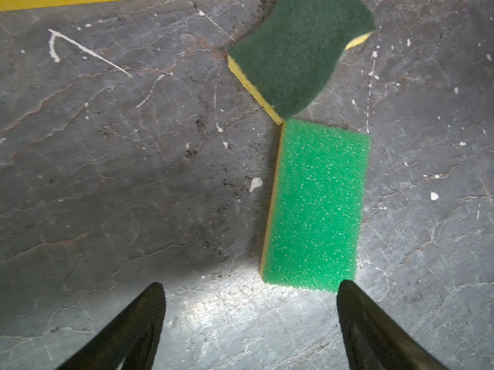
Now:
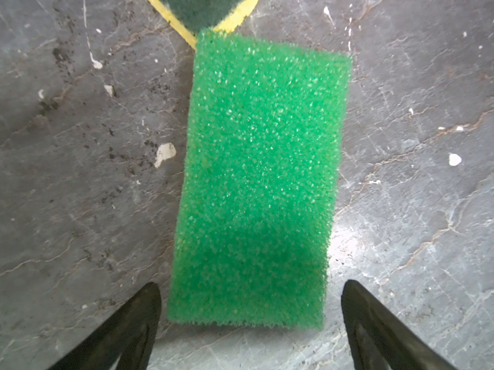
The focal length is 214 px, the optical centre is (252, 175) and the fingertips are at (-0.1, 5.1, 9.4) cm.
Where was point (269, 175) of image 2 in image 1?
[323, 201]
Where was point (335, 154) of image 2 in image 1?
[361, 190]
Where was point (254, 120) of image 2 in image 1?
[316, 169]
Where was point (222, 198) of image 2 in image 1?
[297, 212]
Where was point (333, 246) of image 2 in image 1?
[357, 248]
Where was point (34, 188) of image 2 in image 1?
[179, 201]
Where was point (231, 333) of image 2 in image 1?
[291, 302]
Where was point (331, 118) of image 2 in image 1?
[359, 169]
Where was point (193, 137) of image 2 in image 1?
[282, 177]
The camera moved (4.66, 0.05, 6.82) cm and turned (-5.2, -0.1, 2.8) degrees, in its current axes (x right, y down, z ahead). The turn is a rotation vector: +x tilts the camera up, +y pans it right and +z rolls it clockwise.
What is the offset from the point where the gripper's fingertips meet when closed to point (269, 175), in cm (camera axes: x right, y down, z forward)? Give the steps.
Match in image 1: (323, 201)
Lens distortion: small
With the camera's turn undone = (323, 201) rotated by (5.2, 0.1, -2.8) degrees = (324, 178)
Parallax in x = 324 - 269 = 55 px
Pixels from centre = 324 - 252 = 72 px
Depth = (focal length × move right - pixels from centre × move ahead) / parallax = (214 × 4.66 - 72 × 6.82) / 55 = (997.24 - 491.04) / 55 = 506.2 / 55 = 9.2 cm
Right of the camera = (x - centre x) × depth / focal length = (269 - 252) × 9.2 / 214 = 0.7 cm
Down from the camera = (y - centre y) × depth / focal length = (175 - 175) × 9.2 / 214 = 0.0 cm
From the fingertips = (right, down, depth) - fingertips = (0.7, 0.0, 9.2) - (-0.1, 5.1, 9.4) = (0.8, -5.1, -0.2) cm
Would the fingertips close on that exact spot? no
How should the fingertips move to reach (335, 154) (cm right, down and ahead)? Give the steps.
Match in image 1: (361, 190)
Lens distortion: small
With the camera's turn undone = (361, 190) rotated by (5.2, 0.1, -2.8) degrees = (361, 165)
Parallax in x = 361 - 335 = 26 px
Pixels from centre = 361 - 252 = 109 px
Depth = (focal length × move right - pixels from centre × move ahead) / parallax = (214 × 4.66 - 109 × 6.82) / 26 = (997.24 - 743.38) / 26 = 253.86 / 26 = 9.8 cm
Right of the camera = (x - centre x) × depth / focal length = (335 - 252) × 9.8 / 214 = 3.8 cm
Down from the camera = (y - centre y) × depth / focal length = (154 - 175) × 9.8 / 214 = -1.0 cm
From the fingertips = (right, down, depth) - fingertips = (3.8, -1.0, 9.8) - (-0.1, 5.1, 9.4) = (3.9, -6.1, 0.4) cm
Would the fingertips close on that exact spot? no
